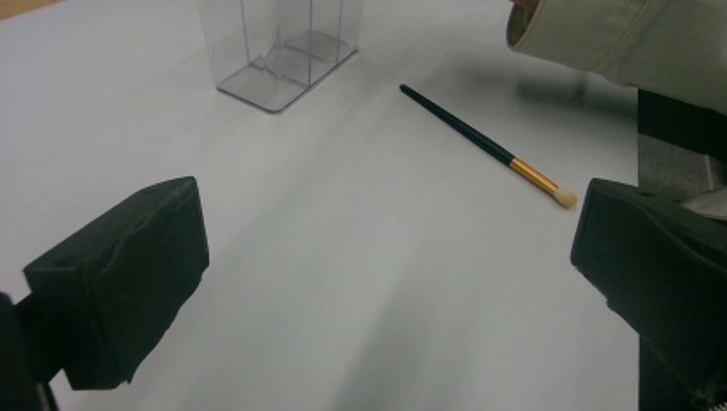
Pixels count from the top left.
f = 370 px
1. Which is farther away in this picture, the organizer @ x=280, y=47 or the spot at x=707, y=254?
The organizer @ x=280, y=47
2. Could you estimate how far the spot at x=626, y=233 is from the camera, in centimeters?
7 centimeters
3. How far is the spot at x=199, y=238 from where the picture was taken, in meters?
0.08 meters
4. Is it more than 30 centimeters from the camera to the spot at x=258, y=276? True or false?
False
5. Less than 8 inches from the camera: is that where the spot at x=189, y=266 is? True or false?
True
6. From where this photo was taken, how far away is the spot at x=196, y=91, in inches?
11 inches
